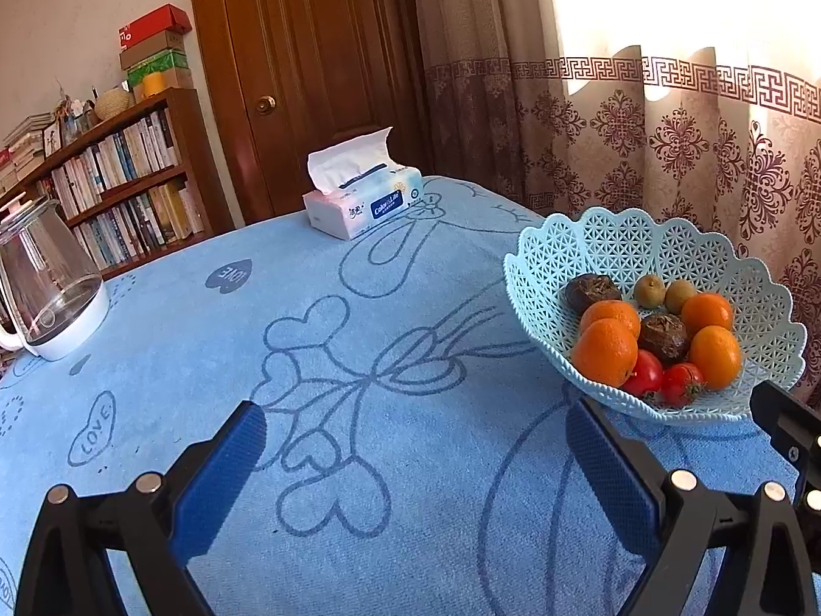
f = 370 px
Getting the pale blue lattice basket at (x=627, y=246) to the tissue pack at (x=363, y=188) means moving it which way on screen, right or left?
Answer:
left
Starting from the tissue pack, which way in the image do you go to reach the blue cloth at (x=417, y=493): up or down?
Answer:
down
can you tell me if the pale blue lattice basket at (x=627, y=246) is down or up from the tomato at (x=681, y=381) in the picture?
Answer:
up
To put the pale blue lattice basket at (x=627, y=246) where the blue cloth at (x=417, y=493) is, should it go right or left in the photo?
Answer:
left
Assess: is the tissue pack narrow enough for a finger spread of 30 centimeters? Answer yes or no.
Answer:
yes
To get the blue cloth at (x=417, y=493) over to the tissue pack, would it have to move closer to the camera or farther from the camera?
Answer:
farther
